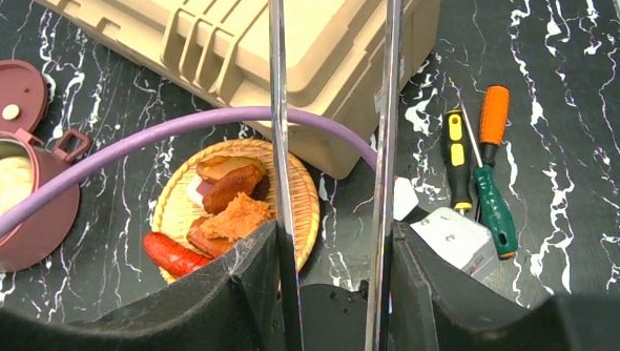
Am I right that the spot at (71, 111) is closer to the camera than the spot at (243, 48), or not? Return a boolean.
False
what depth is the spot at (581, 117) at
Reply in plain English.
The z-distance from the camera to the spot at (581, 117) is 451 mm.
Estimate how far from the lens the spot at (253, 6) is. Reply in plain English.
The range from the camera to the spot at (253, 6) is 311 mm.
